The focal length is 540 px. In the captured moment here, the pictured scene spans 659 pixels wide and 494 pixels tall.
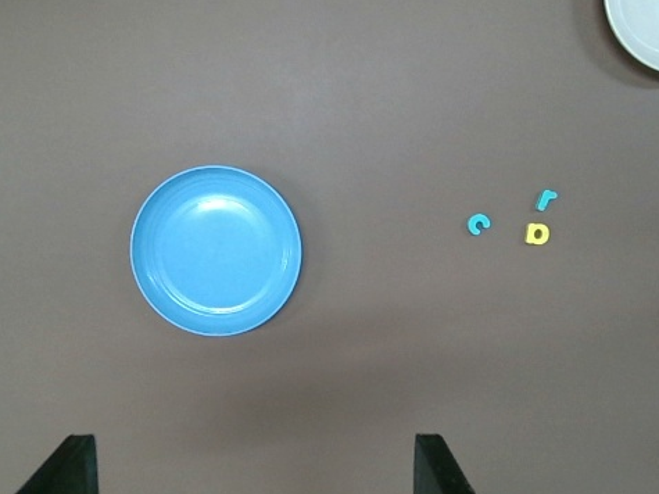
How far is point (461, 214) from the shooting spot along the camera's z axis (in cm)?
64.5

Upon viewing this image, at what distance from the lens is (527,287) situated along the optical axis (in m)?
0.658

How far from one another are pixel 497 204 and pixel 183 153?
37.4cm

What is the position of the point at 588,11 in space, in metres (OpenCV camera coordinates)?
(0.294, -0.267, 0.626)

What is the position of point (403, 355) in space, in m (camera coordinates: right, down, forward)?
(0.088, 0.132, 0.661)

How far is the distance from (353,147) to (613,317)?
37.3cm

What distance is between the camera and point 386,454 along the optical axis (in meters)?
0.674

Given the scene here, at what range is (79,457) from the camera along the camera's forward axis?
134 mm

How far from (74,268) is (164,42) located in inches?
11.45

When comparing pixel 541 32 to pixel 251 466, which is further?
pixel 251 466

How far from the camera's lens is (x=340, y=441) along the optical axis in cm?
67.0

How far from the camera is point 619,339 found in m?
0.670

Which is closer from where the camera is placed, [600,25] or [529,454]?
[600,25]

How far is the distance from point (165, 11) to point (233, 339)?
15.51 inches

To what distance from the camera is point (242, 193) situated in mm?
622

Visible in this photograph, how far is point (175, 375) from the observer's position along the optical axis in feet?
2.140

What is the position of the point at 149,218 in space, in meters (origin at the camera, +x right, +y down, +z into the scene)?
(-0.211, -0.033, 0.613)

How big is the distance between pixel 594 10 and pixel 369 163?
30.6 cm

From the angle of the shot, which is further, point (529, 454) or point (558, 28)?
point (529, 454)

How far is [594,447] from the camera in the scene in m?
0.684

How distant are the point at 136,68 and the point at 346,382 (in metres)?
0.450
